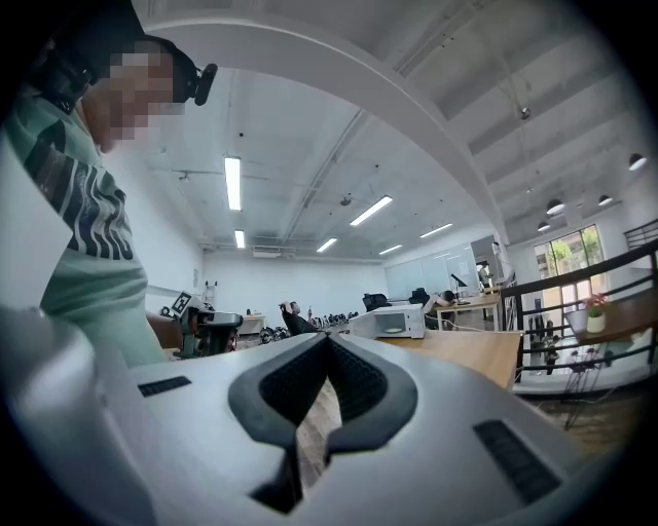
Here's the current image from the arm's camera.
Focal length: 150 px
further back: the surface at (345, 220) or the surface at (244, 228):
The surface at (345, 220).
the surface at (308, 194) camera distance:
10.6ft.
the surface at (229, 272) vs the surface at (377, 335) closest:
The surface at (377, 335).
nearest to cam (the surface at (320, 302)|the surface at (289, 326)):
The surface at (289, 326).
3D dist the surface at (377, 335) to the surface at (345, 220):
14.3ft.
